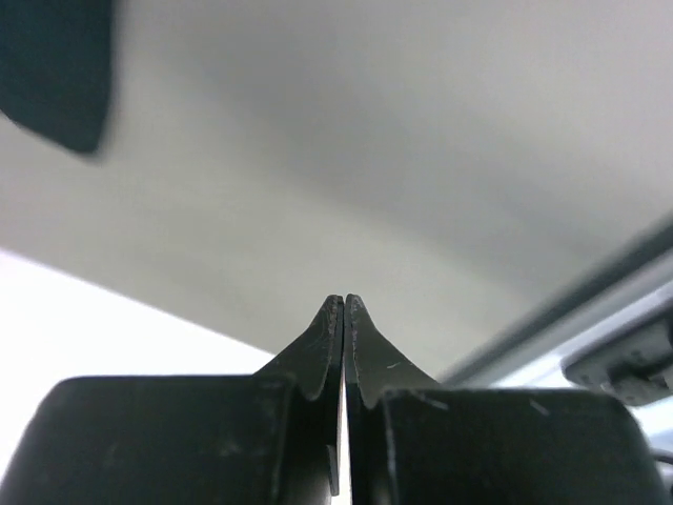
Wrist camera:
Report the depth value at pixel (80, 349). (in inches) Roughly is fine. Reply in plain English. Measured from the camera, pixel (80, 349) is 14 inches away.
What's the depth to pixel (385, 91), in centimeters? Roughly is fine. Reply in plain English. The distance between the lens and pixel (385, 91) is 18 centimeters.
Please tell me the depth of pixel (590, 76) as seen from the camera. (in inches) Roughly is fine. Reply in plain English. The distance from the camera to pixel (590, 76) is 6 inches.
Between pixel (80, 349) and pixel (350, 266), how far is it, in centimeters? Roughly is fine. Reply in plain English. Pixel (80, 349) lies at a distance from pixel (350, 266) of about 27 centimeters.
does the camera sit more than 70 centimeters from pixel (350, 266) No.
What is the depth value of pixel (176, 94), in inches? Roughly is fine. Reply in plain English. From the lens, pixel (176, 94) is about 8 inches away.
